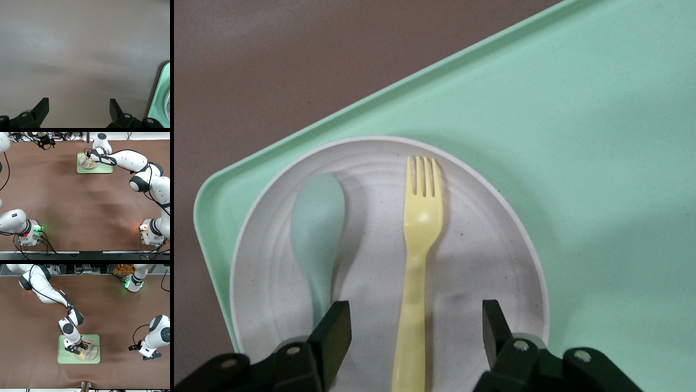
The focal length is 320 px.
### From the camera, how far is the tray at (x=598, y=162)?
The camera is 17.8 cm from the tray at (x=598, y=162).

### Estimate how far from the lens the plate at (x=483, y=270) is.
19.0 cm.

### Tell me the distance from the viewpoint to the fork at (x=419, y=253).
Maybe 19.0 cm.

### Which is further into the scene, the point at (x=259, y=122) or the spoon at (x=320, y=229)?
The point at (x=259, y=122) is farther.

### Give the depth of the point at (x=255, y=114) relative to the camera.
Roughly 23.3 cm.

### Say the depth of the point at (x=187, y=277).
It's roughly 25.2 cm from the lens.

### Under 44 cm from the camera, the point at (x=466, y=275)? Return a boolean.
True

